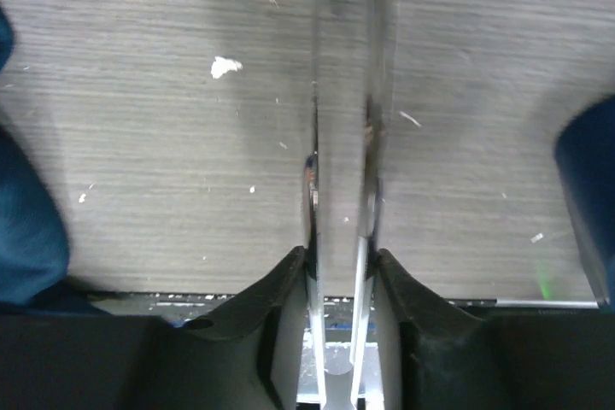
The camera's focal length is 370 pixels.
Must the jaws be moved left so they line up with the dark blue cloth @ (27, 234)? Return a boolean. true
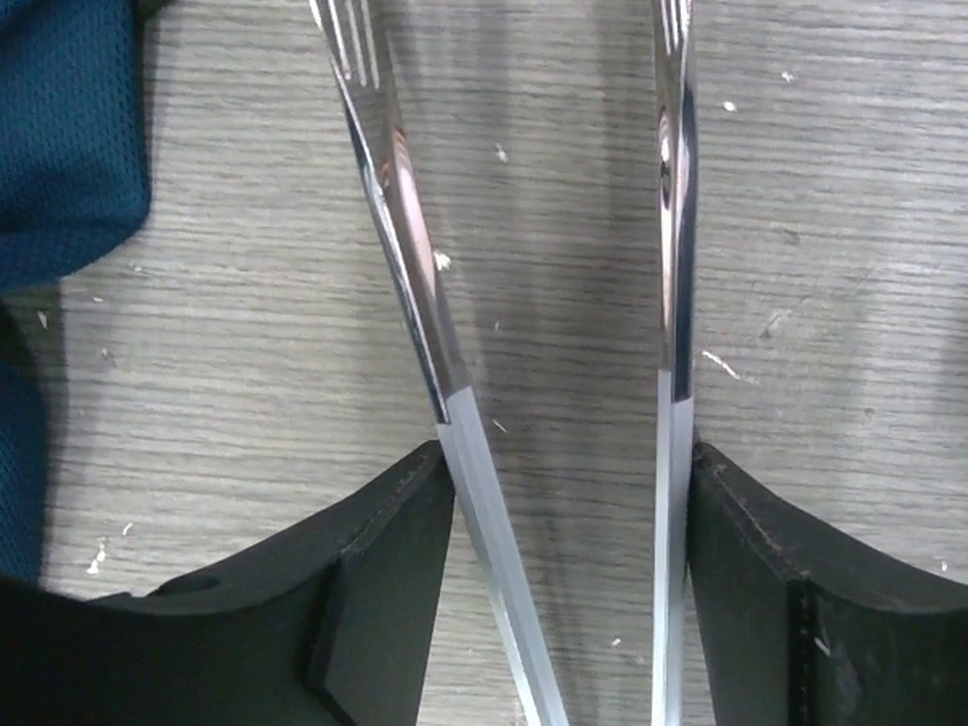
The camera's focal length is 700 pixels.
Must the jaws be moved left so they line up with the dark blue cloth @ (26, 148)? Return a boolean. true
